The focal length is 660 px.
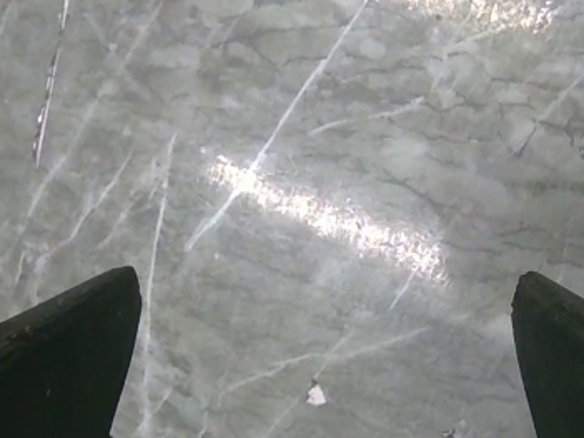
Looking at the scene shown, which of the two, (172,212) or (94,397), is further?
(172,212)

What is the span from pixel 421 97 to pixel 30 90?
7.72 inches

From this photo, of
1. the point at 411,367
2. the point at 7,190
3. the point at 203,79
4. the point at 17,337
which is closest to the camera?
the point at 17,337

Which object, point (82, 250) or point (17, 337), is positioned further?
point (82, 250)

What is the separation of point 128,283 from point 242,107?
12.7cm

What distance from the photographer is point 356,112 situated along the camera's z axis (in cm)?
23.6

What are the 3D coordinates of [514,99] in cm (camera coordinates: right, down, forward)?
(7.3, -3.9, 20.7)

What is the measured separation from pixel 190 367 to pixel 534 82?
0.183 metres

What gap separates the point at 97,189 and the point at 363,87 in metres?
0.138

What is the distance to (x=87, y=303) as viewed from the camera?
4.96 inches

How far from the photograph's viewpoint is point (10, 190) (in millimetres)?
335

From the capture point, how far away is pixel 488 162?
0.702 ft

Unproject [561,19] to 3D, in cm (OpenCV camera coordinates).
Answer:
(8.5, -6.3, 19.7)

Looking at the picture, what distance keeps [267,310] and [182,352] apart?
5.0 cm

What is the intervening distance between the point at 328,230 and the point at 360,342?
0.043 meters

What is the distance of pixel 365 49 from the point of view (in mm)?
232

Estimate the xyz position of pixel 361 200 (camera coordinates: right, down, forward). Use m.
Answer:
(0.026, -0.007, 0.239)

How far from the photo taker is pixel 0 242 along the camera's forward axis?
1.124 ft

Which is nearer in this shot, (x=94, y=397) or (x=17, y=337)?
(x=17, y=337)

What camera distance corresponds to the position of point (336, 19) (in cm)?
23.6

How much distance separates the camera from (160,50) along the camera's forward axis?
278 mm

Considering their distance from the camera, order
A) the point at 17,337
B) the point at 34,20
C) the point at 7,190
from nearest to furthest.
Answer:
the point at 17,337 → the point at 34,20 → the point at 7,190

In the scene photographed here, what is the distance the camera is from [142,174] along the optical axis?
0.953ft
